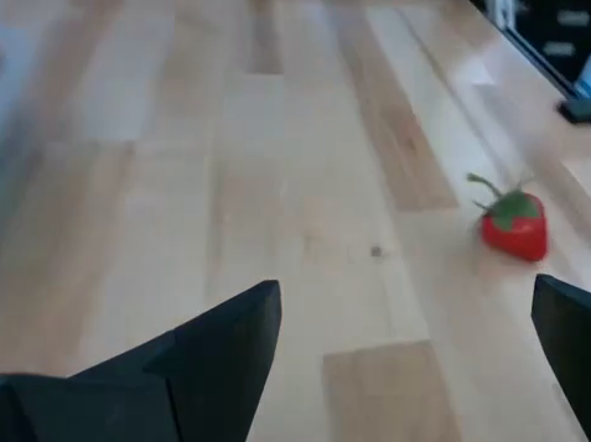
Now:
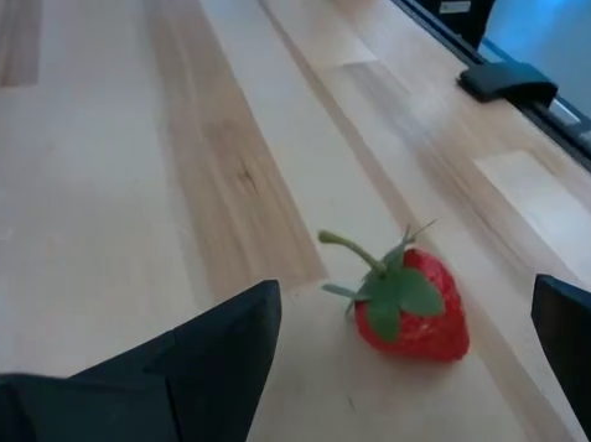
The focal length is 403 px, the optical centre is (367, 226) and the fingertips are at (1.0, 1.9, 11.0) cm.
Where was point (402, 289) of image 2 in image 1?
[516, 207]
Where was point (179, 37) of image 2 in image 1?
[359, 51]
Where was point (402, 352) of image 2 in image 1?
[508, 245]
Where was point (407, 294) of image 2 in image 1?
[520, 210]
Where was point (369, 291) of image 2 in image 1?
[495, 208]
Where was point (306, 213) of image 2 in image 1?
[449, 171]
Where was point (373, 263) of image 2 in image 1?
[499, 195]
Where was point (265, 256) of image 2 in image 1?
[425, 189]
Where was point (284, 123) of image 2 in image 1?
[432, 116]
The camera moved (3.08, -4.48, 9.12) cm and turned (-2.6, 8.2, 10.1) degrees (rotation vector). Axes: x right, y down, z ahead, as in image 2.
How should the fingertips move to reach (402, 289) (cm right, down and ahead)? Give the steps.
In image 1: (516, 207)
Lens distortion: small
Without the rotation = (516, 207) rotated by (2.6, -8.2, -10.1) degrees = (447, 170)
Shift in y = 170 − 289 = -119 px
Pixels from centre = 170 − 226 = -56 px
Depth = (focal length × move down − pixels from centre × move ahead) / shift = (403 × (-4.48) − (-56) × 9.12) / (-119) = (-1805.44 − (-510.72)) / (-119) = -1294.72 / (-119) = 10.9 cm
Right of the camera = (x − centre x) × depth / focal length = (402 − 367) × 10.9 / 403 = 0.9 cm
Down from the camera = (y − centre y) × depth / focal length = (289 − 226) × 10.9 / 403 = 1.7 cm
From the fingertips = (right, down, depth) − fingertips = (0.9, 1.7, 10.9) − (1.0, 1.9, 11.0) = (-0.1, -0.2, -0.1) cm
Between the fingers? yes
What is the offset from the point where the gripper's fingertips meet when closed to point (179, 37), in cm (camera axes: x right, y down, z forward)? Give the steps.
In image 1: (359, 51)
Lens distortion: small
Without the rotation = (359, 51) rotated by (2.6, -8.2, -10.1) degrees = (267, 35)
Shift in x = 267 − 179 = 88 px
Pixels from centre = 267 − 367 = -100 px
Depth = (focal length × move right − pixels from centre × move ahead) / shift = (403 × 3.08 − (-100) × 9.12) / 88 = (1241.24 − (-912)) / 88 = 2153.24 / 88 = 24.5 cm
Right of the camera ≈ -11.5 cm
Down from the camera ≈ -11.6 cm
From the fingertips = (right, down, depth) − fingertips = (-11.5, -11.6, 24.5) − (1.0, 1.9, 11.0) = (-12.5, -13.5, 13.5) cm
Between the fingers? no
